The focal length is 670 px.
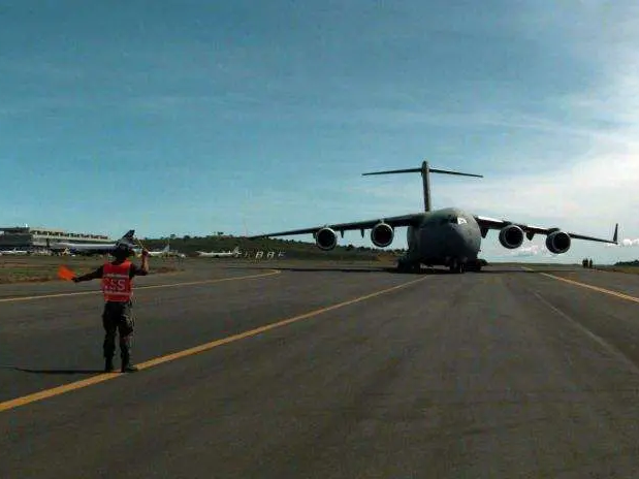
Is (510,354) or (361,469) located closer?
(361,469)

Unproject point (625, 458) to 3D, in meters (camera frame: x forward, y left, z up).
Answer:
(5.09, -2.36, -1.69)

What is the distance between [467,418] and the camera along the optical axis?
632cm

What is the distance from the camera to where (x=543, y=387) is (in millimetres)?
7848

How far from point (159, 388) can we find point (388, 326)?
7363 millimetres

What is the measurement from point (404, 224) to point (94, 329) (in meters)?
38.9

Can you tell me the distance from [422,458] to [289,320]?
10.3 m

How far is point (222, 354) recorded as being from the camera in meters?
10.2

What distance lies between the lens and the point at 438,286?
30.0 m

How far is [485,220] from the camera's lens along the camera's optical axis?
1962 inches

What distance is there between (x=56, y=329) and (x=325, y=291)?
47.0ft

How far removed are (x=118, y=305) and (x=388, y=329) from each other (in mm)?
6437

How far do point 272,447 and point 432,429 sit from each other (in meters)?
1.49

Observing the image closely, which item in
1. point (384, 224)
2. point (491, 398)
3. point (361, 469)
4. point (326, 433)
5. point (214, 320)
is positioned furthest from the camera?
point (384, 224)

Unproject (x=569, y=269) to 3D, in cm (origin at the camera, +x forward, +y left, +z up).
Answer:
(6860, -2591, -317)

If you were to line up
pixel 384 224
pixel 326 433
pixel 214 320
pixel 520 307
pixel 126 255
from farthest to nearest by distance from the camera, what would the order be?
1. pixel 384 224
2. pixel 520 307
3. pixel 214 320
4. pixel 126 255
5. pixel 326 433

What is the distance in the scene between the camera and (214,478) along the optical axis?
15.0 feet

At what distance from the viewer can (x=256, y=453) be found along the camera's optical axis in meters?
5.14

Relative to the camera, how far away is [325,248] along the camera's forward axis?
1976 inches

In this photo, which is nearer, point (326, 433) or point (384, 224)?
point (326, 433)

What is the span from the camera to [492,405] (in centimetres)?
690

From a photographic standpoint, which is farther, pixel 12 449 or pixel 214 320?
pixel 214 320

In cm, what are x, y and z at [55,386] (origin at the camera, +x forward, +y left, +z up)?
(759, 298, -166)
